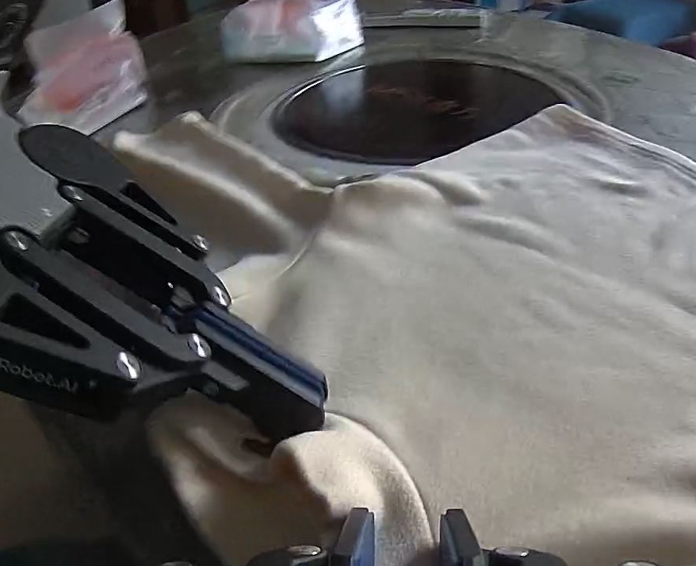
I wonder if the surface at (26,174) is further away from the camera than the surface at (652,190). Reply YES or NO. Answer: NO
Could you figure out which of the surface at (300,23) and the surface at (448,286) is farther away? Answer: The surface at (300,23), it's more distant.
Looking at this photo, is the surface at (287,260) farther from the camera than the surface at (72,232)? Reply YES or NO. Answer: YES
From this vantage point, how far off is the surface at (414,10)? Answer: Somewhere near 67.4 cm.
